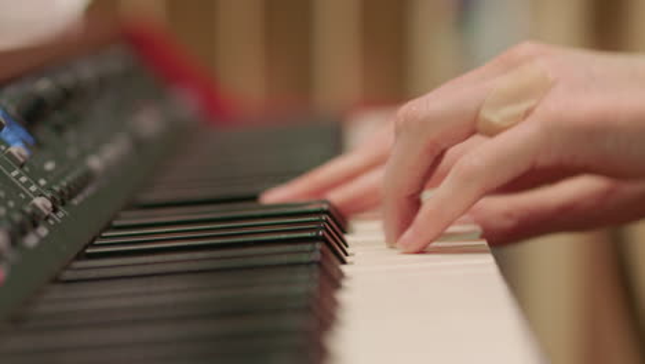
(1) The length of the black piano key at 183,301 is what, in millimetres? Roughly is fine. Format: JSON
Solution: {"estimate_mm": 85}
(2) How far into the scene is the black piano key at 183,301, counting from the camera, in millimetres? Roughly is fine. Format: JSON
Solution: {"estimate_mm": 412}
